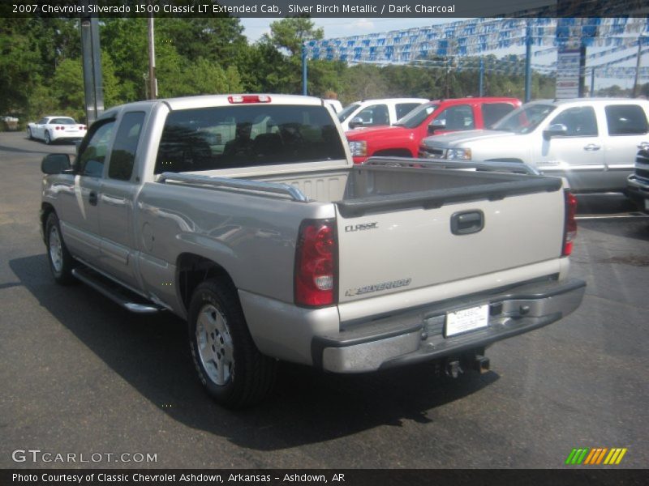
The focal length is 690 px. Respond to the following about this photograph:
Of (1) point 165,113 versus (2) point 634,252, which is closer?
(1) point 165,113

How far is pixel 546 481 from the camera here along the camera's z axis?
335 centimetres

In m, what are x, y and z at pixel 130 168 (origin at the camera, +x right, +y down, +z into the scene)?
(-1.46, -0.56, 5.18)

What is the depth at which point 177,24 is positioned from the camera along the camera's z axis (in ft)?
189

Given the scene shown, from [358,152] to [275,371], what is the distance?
374 inches

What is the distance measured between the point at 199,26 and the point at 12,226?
186 feet

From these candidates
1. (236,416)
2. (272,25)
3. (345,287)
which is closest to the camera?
(345,287)

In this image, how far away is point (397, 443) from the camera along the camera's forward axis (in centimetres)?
373

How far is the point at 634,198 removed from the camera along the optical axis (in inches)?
392

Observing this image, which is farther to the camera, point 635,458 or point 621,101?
point 621,101

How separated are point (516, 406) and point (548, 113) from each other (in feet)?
26.4

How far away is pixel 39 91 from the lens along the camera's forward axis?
5312 cm

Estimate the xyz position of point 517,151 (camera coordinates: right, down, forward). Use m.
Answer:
(3.01, -1.44, 10.79)

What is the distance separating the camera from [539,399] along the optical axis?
425 centimetres

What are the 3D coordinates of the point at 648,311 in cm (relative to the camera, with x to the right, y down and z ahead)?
(287, 61, 610)

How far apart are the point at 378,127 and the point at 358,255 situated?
11342mm

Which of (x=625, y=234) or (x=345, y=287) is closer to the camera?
(x=345, y=287)

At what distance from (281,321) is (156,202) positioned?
161 cm

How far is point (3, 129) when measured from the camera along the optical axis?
5291cm

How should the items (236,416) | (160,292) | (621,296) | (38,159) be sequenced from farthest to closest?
(38,159), (621,296), (160,292), (236,416)

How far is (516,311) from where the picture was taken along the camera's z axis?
404cm

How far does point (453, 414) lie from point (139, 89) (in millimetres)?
46380

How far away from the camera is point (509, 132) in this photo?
37.0 ft
